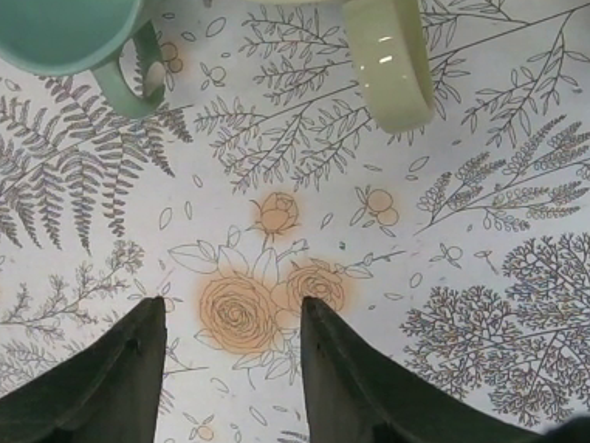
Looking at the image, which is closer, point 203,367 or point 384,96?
point 384,96

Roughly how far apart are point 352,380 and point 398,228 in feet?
0.55

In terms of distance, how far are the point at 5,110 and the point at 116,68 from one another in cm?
11.2

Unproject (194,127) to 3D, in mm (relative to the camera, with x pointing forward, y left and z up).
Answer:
(265, 44, 41)

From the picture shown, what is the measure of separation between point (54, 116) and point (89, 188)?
3.7 centimetres

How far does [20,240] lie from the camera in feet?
1.02

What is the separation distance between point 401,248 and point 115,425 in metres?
0.19

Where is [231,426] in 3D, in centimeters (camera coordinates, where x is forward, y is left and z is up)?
(31.3, 3.3, -10.7)

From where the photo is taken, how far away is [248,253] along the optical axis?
10.94 inches

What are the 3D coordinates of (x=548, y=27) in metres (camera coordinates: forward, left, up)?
(0.219, -0.087, 0.067)

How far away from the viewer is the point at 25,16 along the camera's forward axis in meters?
0.22

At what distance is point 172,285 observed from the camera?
29.5 cm

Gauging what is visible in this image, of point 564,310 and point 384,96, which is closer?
point 384,96

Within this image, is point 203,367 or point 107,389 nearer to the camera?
point 107,389

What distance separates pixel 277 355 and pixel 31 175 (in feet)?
0.50

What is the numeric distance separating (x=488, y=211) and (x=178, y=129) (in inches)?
5.26

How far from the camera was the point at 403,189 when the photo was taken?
250mm

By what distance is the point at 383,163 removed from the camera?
0.25 m

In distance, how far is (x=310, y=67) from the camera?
24.4cm

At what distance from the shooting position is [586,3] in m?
0.21

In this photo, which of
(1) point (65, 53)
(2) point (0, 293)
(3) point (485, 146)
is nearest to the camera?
(1) point (65, 53)

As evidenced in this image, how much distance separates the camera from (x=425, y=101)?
0.542 feet

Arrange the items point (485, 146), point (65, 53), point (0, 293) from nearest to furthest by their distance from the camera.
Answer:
point (65, 53) → point (485, 146) → point (0, 293)
